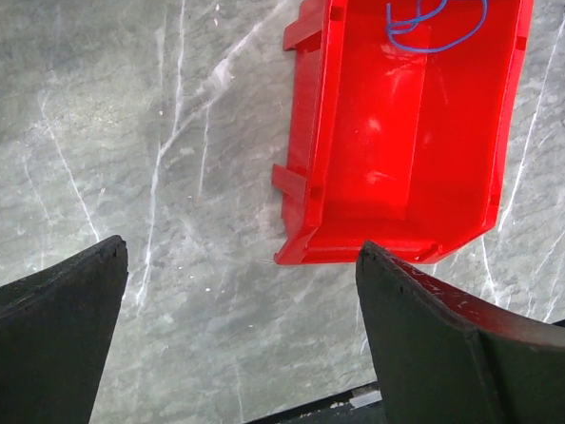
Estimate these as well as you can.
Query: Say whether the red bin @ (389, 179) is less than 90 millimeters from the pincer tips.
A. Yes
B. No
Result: B
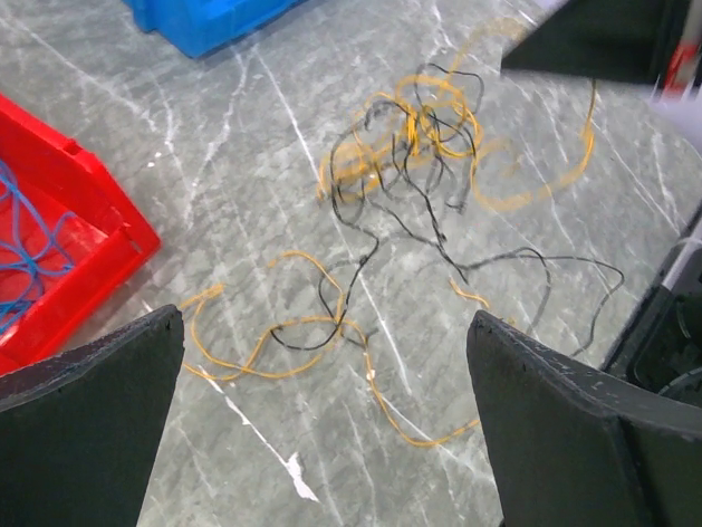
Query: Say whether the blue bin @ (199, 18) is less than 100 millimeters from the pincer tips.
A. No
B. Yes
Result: A
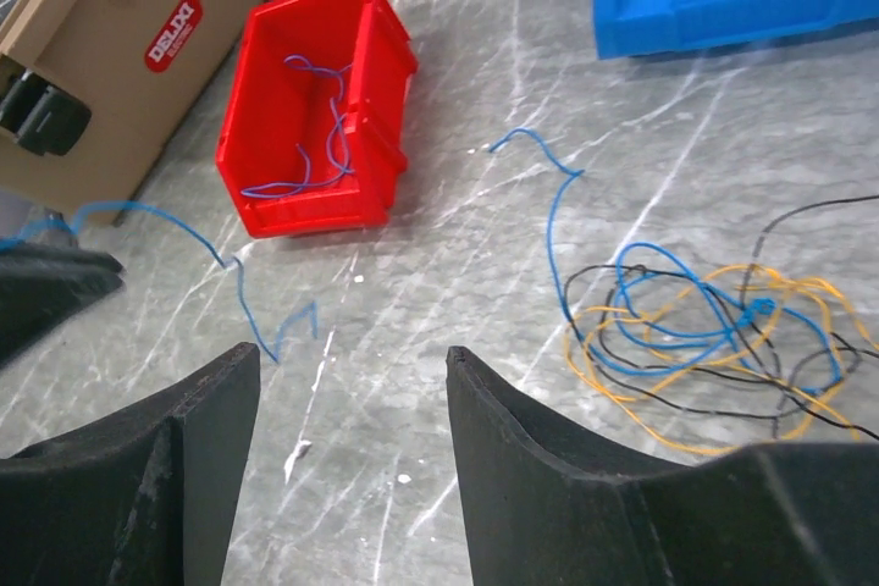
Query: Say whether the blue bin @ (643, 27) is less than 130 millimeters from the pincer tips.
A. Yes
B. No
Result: B
